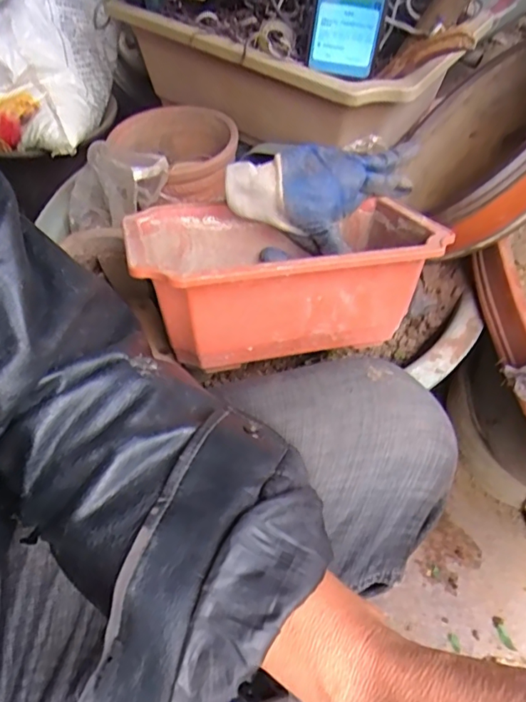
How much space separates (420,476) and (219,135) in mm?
554

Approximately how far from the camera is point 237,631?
20.8cm

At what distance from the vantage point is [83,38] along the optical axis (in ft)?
2.47

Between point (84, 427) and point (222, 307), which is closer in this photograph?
point (84, 427)

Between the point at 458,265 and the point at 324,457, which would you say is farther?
the point at 458,265

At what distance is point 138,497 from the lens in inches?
10.08

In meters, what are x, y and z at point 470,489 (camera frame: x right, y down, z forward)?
(0.293, 0.195, 0.716)

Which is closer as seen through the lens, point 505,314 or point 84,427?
point 84,427

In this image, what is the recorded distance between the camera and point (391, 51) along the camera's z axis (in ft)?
2.03

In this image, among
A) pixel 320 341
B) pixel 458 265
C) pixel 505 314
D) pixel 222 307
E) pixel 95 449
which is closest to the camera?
pixel 95 449

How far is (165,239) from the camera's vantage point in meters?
0.51

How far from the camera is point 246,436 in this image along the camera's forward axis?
0.943 feet

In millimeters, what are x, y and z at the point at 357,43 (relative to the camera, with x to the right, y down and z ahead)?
(106, -344, 566)

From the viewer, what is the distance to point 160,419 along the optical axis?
288mm

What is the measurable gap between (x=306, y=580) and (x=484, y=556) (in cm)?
54.5

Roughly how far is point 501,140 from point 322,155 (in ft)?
0.78

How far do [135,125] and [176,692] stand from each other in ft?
2.25

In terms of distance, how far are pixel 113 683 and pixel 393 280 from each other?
33.5cm

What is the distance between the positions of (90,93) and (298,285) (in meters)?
0.56

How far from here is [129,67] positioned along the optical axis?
47.99 inches

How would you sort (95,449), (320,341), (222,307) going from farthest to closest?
1. (320,341)
2. (222,307)
3. (95,449)

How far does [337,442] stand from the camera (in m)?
0.31

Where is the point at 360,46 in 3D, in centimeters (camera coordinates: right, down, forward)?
(10.9, -34.1, 56.6)
